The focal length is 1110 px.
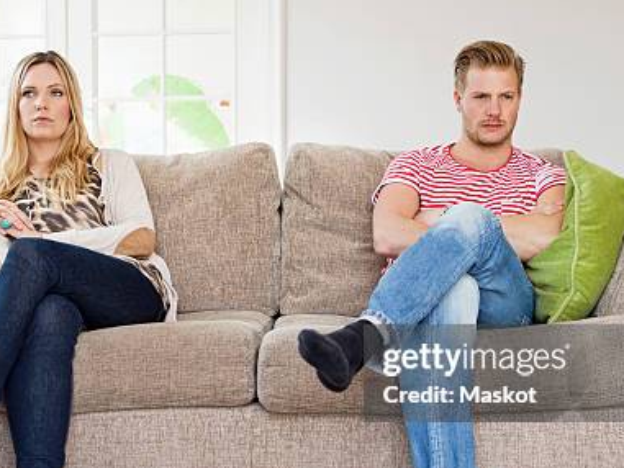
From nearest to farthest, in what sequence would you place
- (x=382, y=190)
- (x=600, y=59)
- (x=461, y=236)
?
1. (x=461, y=236)
2. (x=382, y=190)
3. (x=600, y=59)

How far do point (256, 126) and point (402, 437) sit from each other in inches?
90.8

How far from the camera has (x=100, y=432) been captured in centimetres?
235

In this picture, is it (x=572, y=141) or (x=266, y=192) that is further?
(x=572, y=141)

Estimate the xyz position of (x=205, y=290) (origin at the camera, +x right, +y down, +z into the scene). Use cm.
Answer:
(-29, 15, 299)

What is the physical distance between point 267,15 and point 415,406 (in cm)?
258

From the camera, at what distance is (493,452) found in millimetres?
2318

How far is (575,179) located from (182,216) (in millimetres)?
1071

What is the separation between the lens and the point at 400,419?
7.65 feet

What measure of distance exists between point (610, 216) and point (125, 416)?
1162 millimetres

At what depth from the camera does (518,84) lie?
2.71 metres

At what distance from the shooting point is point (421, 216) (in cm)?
268

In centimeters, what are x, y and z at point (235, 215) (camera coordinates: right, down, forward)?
(-21, -5, 304)

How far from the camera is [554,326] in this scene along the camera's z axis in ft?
7.77

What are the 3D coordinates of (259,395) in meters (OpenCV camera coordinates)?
(-0.11, 0.34, 2.34)

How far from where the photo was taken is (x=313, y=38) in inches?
171

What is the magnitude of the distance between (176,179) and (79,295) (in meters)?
0.81

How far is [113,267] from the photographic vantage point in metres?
2.44

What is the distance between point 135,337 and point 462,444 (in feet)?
2.40

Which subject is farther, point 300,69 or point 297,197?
point 300,69

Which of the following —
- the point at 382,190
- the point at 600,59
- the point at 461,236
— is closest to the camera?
the point at 461,236

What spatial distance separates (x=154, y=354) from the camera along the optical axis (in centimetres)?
234
